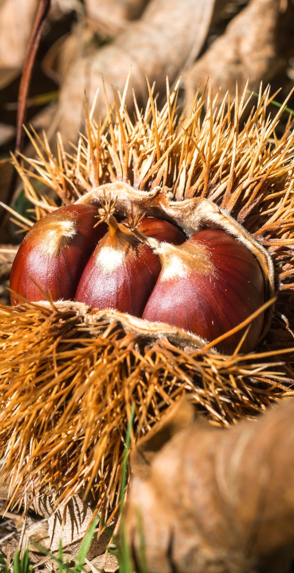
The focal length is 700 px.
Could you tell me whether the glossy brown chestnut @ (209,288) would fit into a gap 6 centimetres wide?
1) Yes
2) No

1

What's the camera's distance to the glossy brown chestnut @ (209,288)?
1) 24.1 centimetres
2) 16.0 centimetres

2

